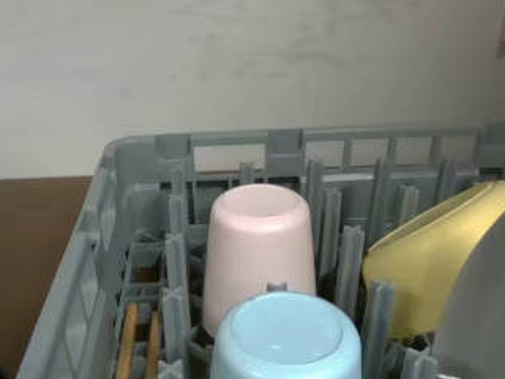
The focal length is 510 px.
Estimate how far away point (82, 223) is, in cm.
30.8
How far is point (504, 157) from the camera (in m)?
0.41
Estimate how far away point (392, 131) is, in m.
0.42
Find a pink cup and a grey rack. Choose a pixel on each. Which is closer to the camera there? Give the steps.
Pink cup: pixel (258, 232), depth ≈ 28.6 cm
Grey rack: pixel (370, 174), depth ≈ 42.4 cm
Comparison: 28.6 < 42.4
Closer: pink cup
